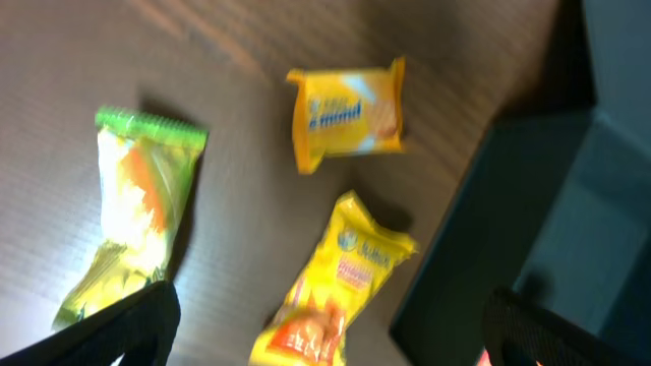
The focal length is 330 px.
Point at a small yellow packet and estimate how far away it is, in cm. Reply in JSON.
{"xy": [349, 108], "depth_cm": 20.2}
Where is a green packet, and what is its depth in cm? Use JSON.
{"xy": [153, 145], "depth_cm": 17.9}
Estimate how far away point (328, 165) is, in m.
0.229
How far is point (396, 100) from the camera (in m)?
0.209
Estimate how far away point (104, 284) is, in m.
0.175
